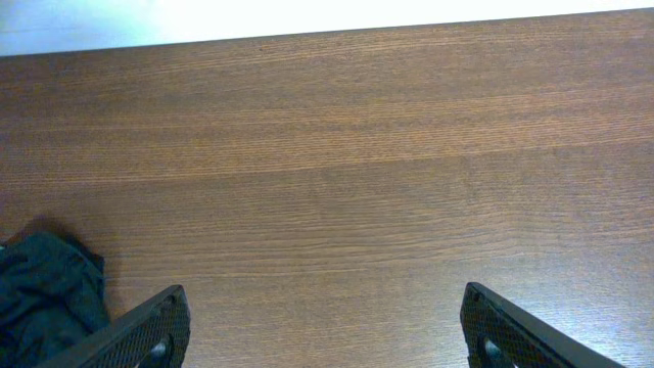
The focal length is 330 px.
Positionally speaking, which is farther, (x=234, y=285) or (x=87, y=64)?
(x=87, y=64)

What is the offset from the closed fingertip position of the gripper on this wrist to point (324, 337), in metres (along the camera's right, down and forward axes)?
(-0.003, 0.113, 0.222)

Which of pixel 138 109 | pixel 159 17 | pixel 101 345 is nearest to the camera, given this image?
pixel 101 345

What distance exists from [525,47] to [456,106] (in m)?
0.104

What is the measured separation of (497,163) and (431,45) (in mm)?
143

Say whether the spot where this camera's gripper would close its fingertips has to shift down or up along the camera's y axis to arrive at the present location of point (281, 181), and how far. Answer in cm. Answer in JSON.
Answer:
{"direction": "up", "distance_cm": 3.7}

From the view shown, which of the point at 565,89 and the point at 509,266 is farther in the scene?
the point at 565,89

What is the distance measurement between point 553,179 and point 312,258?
0.850ft

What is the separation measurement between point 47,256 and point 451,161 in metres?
0.402

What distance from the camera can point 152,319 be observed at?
0.076 metres

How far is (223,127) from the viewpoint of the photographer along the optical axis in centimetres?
34.5

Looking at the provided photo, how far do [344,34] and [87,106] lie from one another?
28.5 centimetres

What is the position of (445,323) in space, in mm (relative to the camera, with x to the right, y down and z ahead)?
(113, 134, 319)

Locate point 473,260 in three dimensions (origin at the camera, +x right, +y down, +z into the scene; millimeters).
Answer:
(144, 75, 327)

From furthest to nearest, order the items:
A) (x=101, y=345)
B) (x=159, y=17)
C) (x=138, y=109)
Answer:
1. (x=138, y=109)
2. (x=159, y=17)
3. (x=101, y=345)

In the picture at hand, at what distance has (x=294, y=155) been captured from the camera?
13.41 inches

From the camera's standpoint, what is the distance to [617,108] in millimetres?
347

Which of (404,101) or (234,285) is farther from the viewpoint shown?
(404,101)

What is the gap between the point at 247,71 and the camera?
0.353 meters

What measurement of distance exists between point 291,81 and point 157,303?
11.97 inches

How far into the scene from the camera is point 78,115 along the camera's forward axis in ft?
1.136

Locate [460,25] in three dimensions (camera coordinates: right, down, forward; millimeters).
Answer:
(144, -174, 360)

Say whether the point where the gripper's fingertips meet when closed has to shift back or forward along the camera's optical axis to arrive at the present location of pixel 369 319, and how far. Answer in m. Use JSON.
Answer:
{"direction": "forward", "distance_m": 0.224}

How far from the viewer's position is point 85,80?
35.2cm

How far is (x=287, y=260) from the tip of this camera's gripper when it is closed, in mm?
238

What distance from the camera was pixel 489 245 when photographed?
32.9cm

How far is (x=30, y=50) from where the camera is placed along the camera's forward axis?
35.0cm
